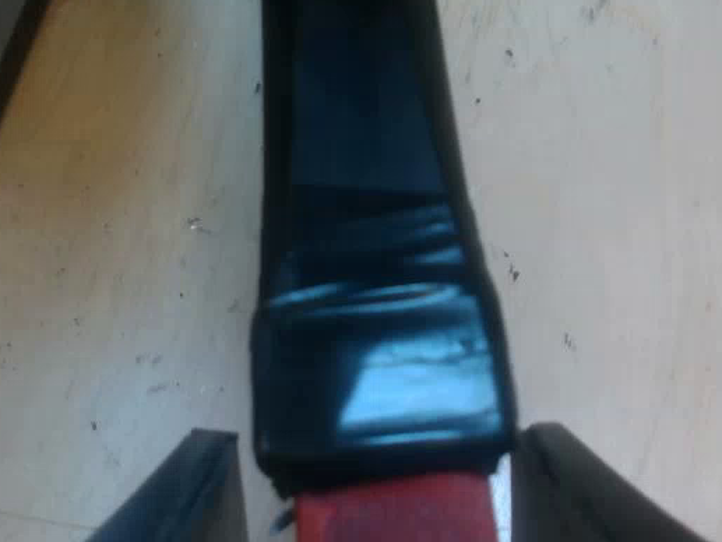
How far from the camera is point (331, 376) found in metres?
0.088

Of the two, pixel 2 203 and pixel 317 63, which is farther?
pixel 2 203

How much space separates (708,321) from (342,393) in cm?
19.4

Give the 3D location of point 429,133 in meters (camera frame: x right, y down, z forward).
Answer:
(0.008, -0.016, 0.101)

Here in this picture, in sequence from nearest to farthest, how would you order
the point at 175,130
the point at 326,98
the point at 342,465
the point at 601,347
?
the point at 342,465, the point at 326,98, the point at 601,347, the point at 175,130

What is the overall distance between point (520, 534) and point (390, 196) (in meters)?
0.051

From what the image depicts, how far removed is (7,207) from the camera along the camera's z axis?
0.269m

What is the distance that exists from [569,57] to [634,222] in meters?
0.063

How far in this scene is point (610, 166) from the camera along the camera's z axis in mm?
272

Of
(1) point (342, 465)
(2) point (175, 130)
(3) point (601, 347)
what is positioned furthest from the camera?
(2) point (175, 130)

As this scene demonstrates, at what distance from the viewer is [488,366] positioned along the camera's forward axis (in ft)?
0.288

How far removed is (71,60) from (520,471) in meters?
0.234

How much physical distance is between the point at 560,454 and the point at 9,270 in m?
0.207

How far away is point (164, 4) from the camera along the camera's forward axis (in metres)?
0.298

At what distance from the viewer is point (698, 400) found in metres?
0.243

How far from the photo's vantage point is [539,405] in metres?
0.243

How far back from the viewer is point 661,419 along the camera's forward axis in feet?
0.790

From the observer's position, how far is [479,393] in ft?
0.284

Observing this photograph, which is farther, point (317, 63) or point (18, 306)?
point (18, 306)

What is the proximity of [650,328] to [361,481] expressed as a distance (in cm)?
18.6

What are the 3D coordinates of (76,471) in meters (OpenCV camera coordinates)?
(-0.080, 0.056, 0.237)

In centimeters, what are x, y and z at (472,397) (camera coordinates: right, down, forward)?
(1.1, 1.3, 8.6)

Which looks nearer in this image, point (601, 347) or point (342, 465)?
point (342, 465)
